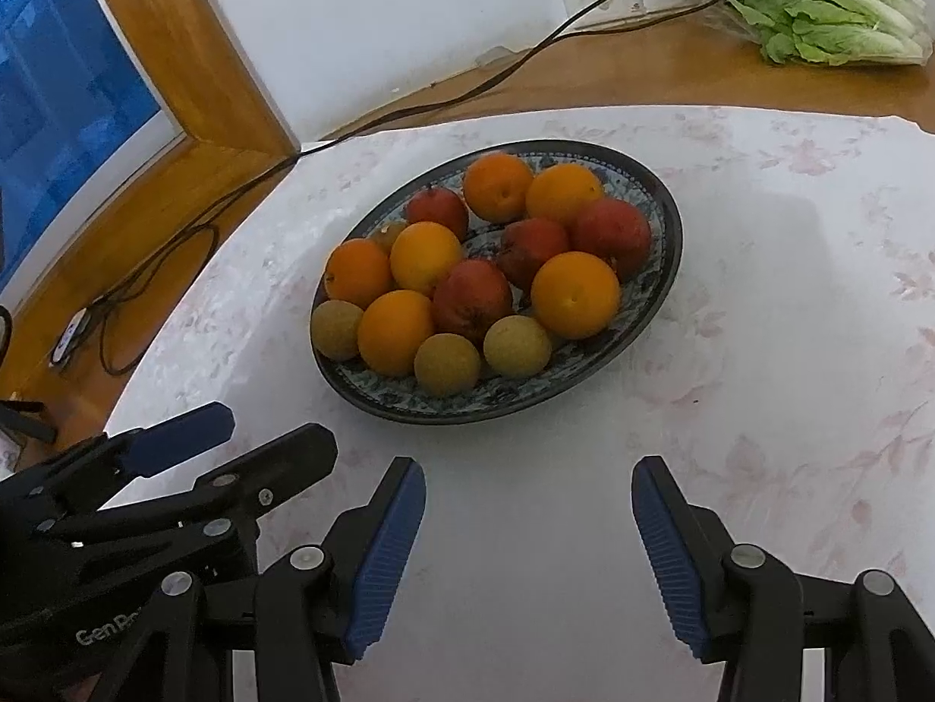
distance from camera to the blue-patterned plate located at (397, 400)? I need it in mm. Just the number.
174

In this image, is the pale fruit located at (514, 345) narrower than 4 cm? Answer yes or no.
yes

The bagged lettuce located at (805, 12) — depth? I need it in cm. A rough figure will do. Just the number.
27

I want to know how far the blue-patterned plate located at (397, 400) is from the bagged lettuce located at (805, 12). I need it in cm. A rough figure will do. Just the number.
43

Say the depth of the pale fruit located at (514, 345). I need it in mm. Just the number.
160

